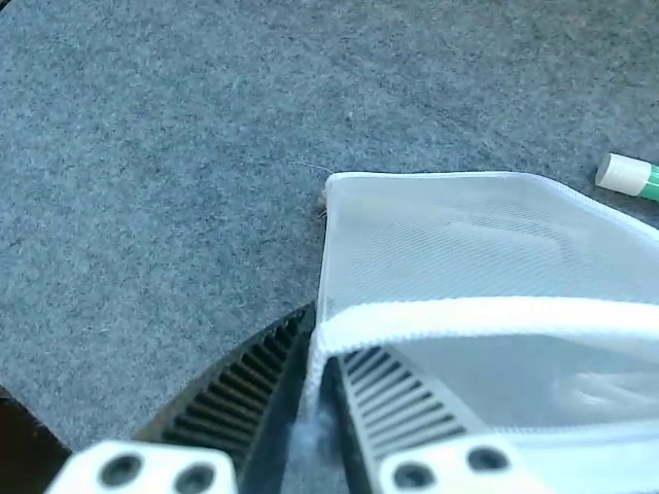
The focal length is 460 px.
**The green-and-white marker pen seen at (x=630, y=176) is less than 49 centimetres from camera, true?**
yes

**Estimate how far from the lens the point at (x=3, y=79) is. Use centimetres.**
36.0 centimetres

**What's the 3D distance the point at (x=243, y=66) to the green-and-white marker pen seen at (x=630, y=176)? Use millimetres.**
260 millimetres

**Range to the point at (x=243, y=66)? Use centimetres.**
33.8 centimetres

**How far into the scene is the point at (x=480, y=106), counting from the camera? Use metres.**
0.308 metres

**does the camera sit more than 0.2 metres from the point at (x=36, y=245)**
yes

